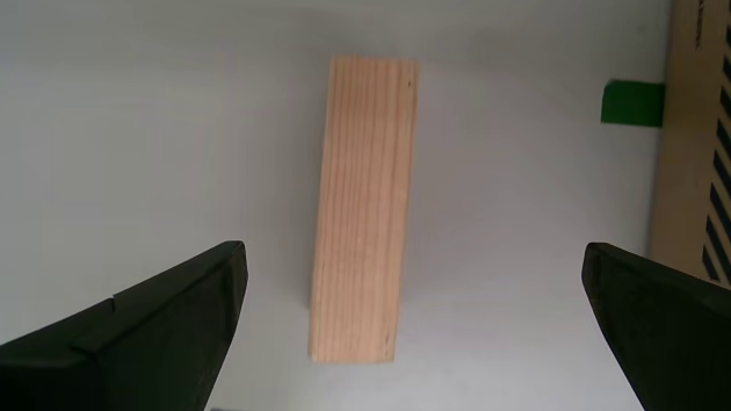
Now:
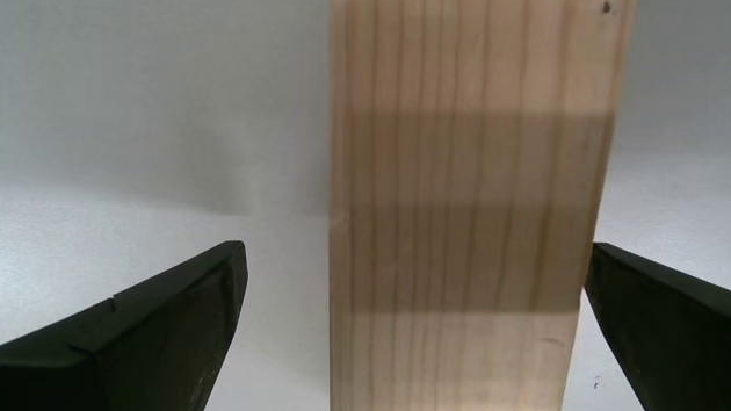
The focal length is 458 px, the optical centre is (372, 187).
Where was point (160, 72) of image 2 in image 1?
[232, 118]
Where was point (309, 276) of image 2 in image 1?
[297, 230]
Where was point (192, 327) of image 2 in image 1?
on the gripper
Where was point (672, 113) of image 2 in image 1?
[480, 150]
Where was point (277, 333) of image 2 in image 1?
[276, 266]
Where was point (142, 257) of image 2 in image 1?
[204, 216]
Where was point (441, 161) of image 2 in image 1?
[361, 131]
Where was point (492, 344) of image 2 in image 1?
[379, 199]
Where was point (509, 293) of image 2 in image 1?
[385, 178]
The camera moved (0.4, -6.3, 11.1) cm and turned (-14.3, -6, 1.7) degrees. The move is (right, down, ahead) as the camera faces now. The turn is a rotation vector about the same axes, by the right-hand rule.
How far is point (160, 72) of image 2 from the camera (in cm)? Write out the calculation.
Same point in image 1: (232, 118)
Lens distortion: small
Without the rotation = (232, 118) rotated by (14.3, 6, -1.7) degrees = (272, 1)
Parallax in x = 272 − 160 = 112 px
Pixels from centre = 272 − 372 = -100 px
Depth = (focal length × move right − pixels from centre × move ahead) / parallax = (458 × 0.4 − (-100) × 11.1) / 112 = (183.2 − (-1110)) / 112 = 1293.2 / 112 = 11.5 cm
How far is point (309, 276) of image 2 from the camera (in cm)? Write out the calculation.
Same point in image 1: (297, 230)
Lens distortion: small
Without the rotation = (297, 230) rotated by (14.3, 6, -1.7) degrees = (345, 117)
Parallax in y = 117 − 276 = -159 px
Pixels from centre = 117 − 187 = -70 px
Depth = (focal length × move down − pixels from centre × move ahead) / parallax = (458 × (-6.3) − (-70) × 11.1) / (-159) = (-2885.4 − (-777)) / (-159) = -2108.4 / (-159) = 13.3 cm
